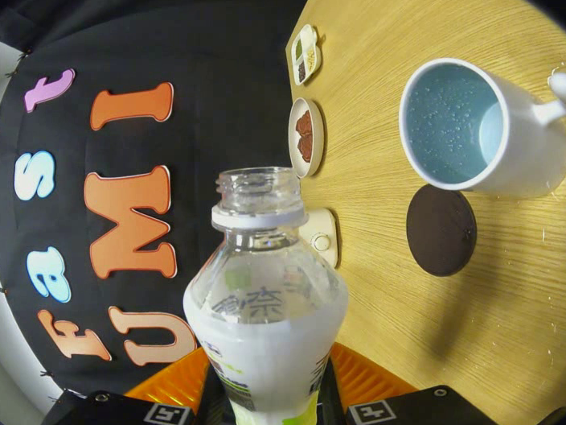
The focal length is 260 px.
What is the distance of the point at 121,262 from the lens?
2.082ft

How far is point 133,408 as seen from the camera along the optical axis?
0.054 metres

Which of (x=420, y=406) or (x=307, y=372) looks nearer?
(x=420, y=406)

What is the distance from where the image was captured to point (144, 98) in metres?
0.618

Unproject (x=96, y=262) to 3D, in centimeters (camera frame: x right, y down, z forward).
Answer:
(-54.2, 15.5, 61.7)

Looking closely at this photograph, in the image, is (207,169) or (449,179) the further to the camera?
(207,169)

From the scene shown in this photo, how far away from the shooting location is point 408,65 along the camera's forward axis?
8.37 inches

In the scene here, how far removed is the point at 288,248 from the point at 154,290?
0.719 metres

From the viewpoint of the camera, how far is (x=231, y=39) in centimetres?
64.3

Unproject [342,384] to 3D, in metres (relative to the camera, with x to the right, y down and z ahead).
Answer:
(0.026, 0.081, 0.085)

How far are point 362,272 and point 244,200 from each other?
1.061 ft

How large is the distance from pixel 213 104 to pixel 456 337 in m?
0.761

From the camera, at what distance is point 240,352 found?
73 mm

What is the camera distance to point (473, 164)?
0.457 ft

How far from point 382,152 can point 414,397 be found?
289 millimetres

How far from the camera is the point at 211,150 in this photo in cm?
66.7

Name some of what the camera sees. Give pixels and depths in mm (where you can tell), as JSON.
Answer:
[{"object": "white mug", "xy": [477, 132], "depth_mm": 137}, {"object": "uncapped clear plastic bottle", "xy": [264, 308]}]

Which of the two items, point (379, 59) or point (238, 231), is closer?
point (238, 231)
